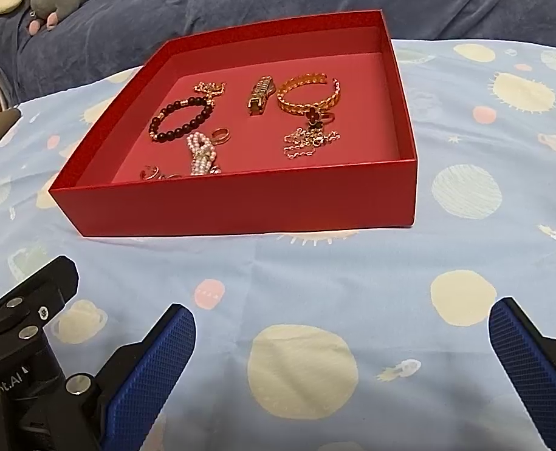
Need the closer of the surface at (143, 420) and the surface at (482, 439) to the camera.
the surface at (143, 420)

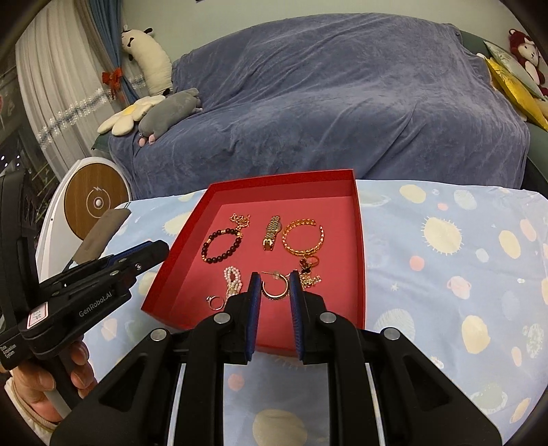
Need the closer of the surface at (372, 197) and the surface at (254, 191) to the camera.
the surface at (372, 197)

